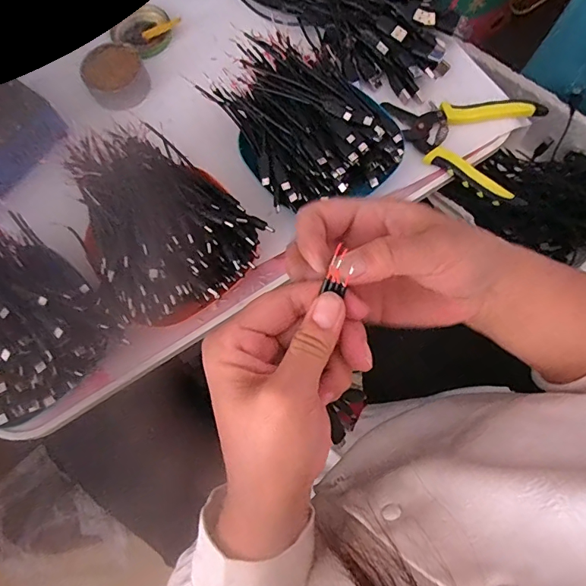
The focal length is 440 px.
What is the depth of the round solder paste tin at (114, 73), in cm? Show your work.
Opposite edges: (80, 77), (149, 77)
Actual size parallel to the image plane ≈ 7.3 cm
Size in pixels = 149 - 80 = 69 px
Depth = focal length · actual size / size in pixels = 440 · 7.3 / 69 = 46.6 cm
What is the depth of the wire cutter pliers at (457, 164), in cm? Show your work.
Opposite edges: (383, 108), (548, 108)
Actual size parallel to the image plane ≈ 16.4 cm
Size in pixels = 548 - 383 = 165 px
Depth = focal length · actual size / size in pixels = 440 · 16.4 / 165 = 43.7 cm
